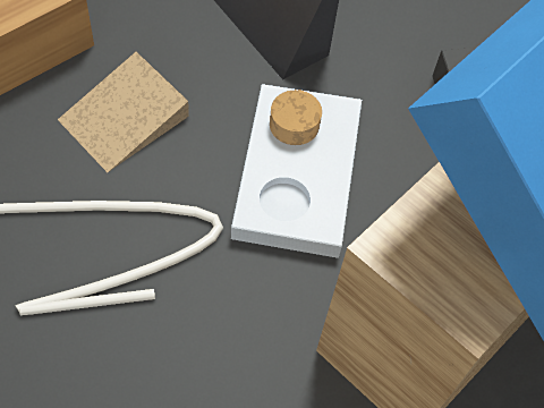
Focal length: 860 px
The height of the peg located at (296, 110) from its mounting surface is 1.2 cm.
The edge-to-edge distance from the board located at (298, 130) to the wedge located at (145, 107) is 3.4 cm.
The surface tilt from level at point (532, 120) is 39°.
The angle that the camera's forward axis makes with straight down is 30°.
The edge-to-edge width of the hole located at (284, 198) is 2.4 cm.
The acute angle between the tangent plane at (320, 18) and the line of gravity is 1°.
